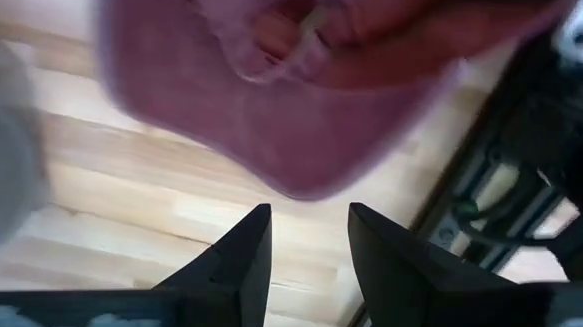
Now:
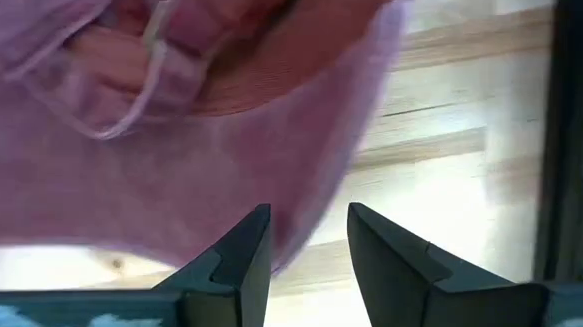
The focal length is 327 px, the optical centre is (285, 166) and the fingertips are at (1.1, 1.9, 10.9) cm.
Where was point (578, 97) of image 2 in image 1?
[472, 149]
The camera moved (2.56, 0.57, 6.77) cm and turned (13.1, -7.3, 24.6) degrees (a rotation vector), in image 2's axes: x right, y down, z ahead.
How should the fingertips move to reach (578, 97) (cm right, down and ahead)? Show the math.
Same point in image 1: (472, 149)
Lens distortion: small
With the camera's turn undone = (472, 149) rotated by (-13.1, 7.3, -24.6) degrees = (517, 132)
Shift in x = 517 − 578 = -61 px
Pixels from centre = 517 − 285 = 232 px
Depth = (focal length × move right − pixels from centre × move ahead) / shift = (327 × 2.56 − 232 × 6.77) / (-61) = (837.12 − 1570.64) / (-61) = -733.52 / (-61) = 12.0 cm
Right of the camera ≈ 10.9 cm
Down from the camera ≈ -2.6 cm
Offset = (right, down, depth) − fingertips = (10.9, -2.6, 12.0) − (1.1, 1.9, 10.9) = (9.8, -4.5, 1.1) cm
Between the fingers? no
